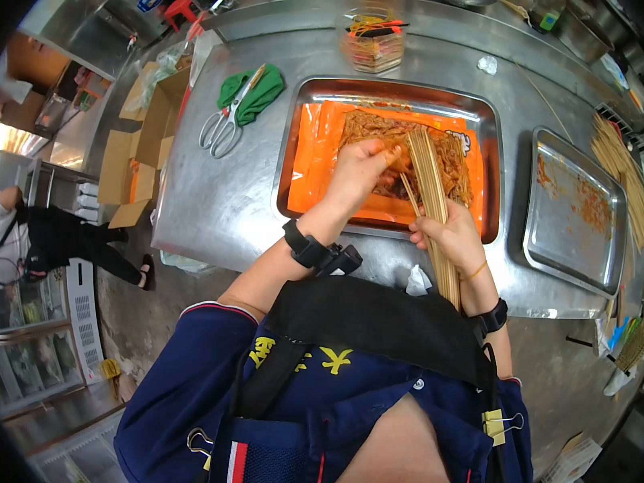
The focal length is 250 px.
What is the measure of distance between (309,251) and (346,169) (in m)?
0.107

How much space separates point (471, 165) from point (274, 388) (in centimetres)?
43.4

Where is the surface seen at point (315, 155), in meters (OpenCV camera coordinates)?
(-0.012, -0.156, 0.431)

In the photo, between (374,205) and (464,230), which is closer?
(464,230)

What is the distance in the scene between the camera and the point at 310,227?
286 mm

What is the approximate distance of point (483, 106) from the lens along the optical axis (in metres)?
0.351

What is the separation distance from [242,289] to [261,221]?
18.1cm

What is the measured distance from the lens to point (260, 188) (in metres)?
0.457

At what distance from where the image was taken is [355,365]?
169 mm

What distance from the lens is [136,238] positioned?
4.498 ft

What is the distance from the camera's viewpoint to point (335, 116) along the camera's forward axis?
41.6cm

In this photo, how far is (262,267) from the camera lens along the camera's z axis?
29.9cm

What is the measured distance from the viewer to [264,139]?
0.459 m

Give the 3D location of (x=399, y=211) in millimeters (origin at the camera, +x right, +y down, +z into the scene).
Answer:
(124, -48, 386)

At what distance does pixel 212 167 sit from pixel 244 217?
0.142 metres

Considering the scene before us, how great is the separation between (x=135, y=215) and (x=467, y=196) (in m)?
1.310

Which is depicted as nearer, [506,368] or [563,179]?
[506,368]

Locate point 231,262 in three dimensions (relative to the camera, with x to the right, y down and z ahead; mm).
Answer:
(-179, 41, 466)

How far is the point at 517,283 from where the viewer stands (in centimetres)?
35.3

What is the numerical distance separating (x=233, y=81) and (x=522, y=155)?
2.087 ft
